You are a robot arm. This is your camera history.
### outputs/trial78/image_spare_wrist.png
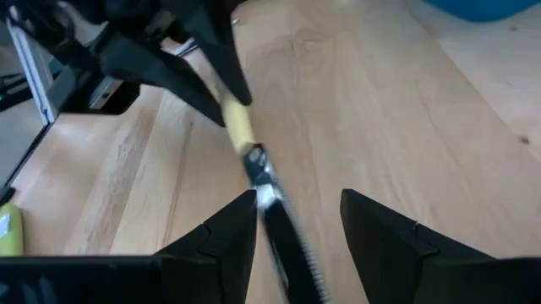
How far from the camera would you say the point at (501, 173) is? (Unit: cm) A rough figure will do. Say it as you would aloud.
Twelve centimetres.
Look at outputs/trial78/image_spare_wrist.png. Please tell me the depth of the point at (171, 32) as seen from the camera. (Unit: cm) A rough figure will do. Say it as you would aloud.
Nineteen centimetres.
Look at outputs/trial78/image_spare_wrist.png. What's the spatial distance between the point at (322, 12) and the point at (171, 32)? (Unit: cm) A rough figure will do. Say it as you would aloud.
Fifteen centimetres.
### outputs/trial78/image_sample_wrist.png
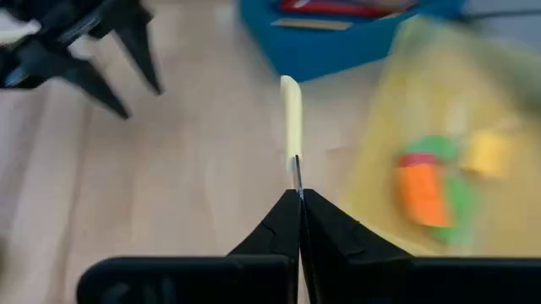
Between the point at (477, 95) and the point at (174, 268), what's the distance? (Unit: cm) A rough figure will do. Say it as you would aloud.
Forty centimetres.
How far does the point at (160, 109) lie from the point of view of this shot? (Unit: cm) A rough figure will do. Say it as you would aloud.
Twenty-nine centimetres.
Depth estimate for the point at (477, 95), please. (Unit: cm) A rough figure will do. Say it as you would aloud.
Thirty-three centimetres.
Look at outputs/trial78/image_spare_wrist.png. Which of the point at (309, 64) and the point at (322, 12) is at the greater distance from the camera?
The point at (322, 12).
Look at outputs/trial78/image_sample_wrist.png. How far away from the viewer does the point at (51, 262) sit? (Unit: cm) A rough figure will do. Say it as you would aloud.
Twenty-one centimetres.
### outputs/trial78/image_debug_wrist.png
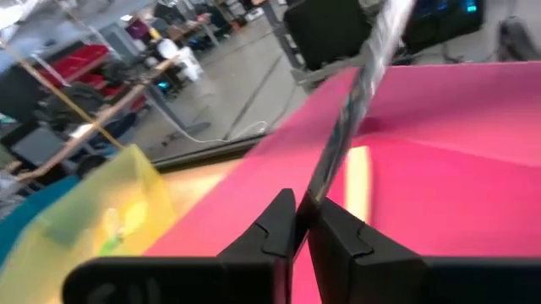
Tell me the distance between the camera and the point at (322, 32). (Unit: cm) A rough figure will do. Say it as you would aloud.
Two hundred eighteen centimetres.
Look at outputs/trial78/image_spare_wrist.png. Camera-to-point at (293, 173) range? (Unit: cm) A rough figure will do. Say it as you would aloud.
Sixteen centimetres.
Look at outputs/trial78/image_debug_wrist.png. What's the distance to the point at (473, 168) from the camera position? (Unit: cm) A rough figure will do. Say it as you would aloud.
Eighteen centimetres.
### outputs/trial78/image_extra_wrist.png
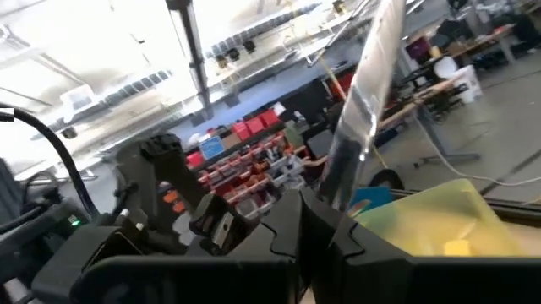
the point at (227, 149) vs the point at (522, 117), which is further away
The point at (522, 117).
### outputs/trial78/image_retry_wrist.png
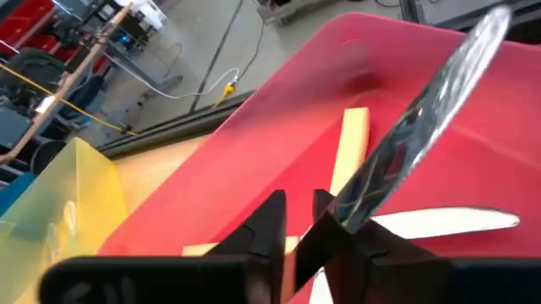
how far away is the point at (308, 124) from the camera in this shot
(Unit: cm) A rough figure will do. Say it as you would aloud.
Twenty-four centimetres.
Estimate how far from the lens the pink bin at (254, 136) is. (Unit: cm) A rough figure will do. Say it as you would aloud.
Twenty-four centimetres.
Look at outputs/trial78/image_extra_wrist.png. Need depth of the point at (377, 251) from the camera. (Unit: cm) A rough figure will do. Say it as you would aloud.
Six centimetres.
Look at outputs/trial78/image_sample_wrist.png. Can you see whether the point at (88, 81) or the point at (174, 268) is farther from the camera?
The point at (88, 81).
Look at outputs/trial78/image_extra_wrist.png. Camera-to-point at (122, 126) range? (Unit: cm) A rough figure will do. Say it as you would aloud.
Four hundred three centimetres.
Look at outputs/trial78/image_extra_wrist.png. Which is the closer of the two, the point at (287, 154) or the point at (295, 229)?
The point at (295, 229).
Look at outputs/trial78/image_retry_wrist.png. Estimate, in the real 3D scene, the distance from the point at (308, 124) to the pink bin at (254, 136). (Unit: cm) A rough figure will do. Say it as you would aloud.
Five centimetres.
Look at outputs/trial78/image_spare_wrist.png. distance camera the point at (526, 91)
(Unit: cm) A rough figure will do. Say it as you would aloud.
Thirteen centimetres.
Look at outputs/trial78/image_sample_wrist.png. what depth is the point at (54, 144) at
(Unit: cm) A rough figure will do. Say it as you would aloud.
Twenty-six centimetres.
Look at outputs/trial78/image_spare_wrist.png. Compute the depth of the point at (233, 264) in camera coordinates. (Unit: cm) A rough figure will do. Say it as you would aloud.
Seven centimetres.
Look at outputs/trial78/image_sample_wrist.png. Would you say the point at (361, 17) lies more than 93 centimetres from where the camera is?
Nope.
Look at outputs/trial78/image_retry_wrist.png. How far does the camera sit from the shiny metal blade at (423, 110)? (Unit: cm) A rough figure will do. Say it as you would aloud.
Five centimetres.
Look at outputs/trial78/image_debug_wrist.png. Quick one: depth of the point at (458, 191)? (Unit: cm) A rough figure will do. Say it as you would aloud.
Seventeen centimetres.
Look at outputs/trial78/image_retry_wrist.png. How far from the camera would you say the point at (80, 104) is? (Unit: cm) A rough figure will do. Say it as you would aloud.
Two hundred seventy-nine centimetres.
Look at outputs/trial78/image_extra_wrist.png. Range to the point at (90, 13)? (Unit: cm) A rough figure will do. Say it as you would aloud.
Two hundred forty-four centimetres.
